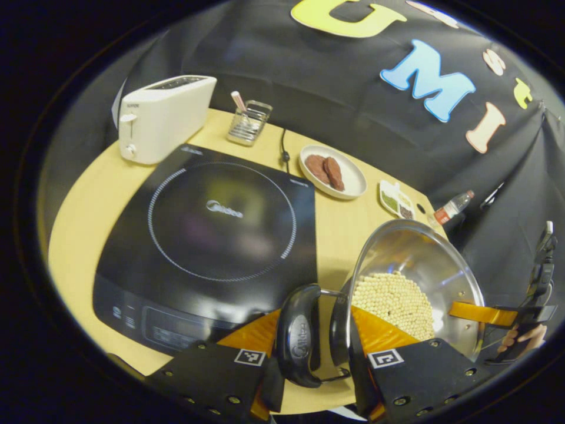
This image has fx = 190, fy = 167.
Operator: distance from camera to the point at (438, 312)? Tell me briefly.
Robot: Close to 0.166 m.
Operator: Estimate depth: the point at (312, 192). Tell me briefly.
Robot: It's roughly 0.345 m from the lens.
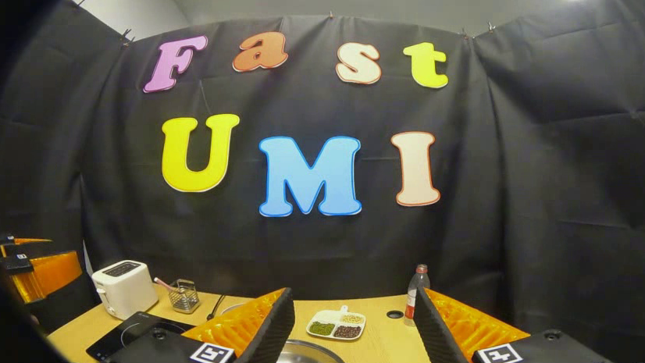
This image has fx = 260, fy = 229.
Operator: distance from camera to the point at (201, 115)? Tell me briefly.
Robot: Close to 0.828 m.
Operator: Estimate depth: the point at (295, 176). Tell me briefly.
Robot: It's roughly 0.833 m from the lens.
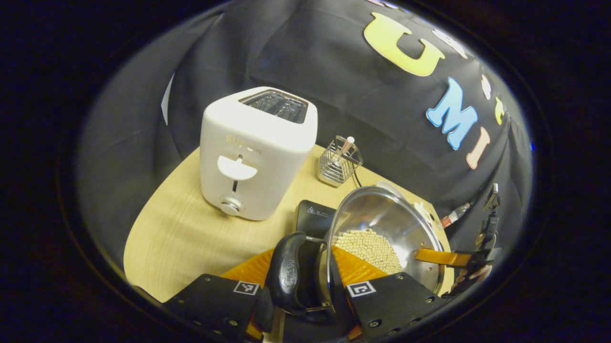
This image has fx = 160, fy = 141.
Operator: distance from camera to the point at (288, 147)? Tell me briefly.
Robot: Close to 0.134 m.
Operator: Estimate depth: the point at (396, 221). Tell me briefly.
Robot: It's roughly 0.241 m from the lens.
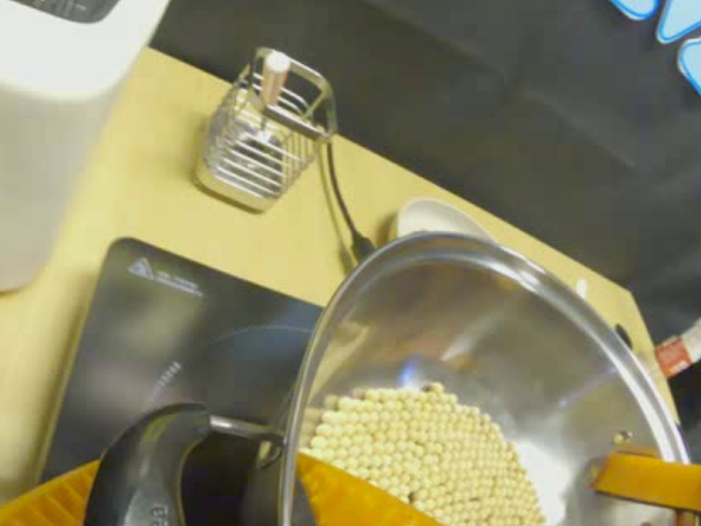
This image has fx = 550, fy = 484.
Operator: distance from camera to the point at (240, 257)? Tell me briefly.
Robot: Close to 0.404 m.
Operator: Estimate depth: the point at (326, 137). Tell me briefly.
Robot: It's roughly 0.408 m from the lens.
